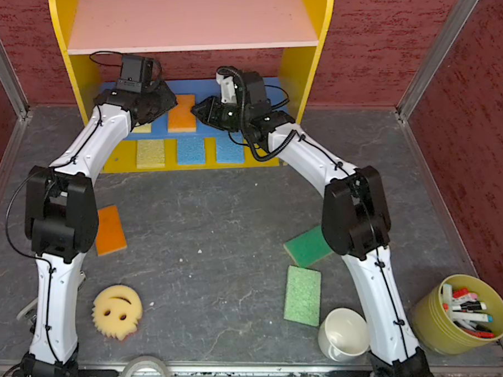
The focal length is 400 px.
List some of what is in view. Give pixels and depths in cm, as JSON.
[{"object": "yellow sponge", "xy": [149, 153], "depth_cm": 110.2}, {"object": "yellow cup with pens", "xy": [463, 314], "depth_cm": 76.7}, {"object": "pink upper shelf board", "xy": [213, 19], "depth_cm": 83.2}, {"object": "yellow smiley face sponge", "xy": [119, 304], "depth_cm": 82.7}, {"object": "white ceramic mug", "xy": [344, 332], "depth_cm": 81.9}]
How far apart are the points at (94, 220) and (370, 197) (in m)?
0.434
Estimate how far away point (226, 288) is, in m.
0.883
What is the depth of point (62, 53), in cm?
77.6
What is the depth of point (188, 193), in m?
1.044
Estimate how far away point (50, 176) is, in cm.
59.5
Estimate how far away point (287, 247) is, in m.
0.936
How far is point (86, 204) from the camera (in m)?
0.580
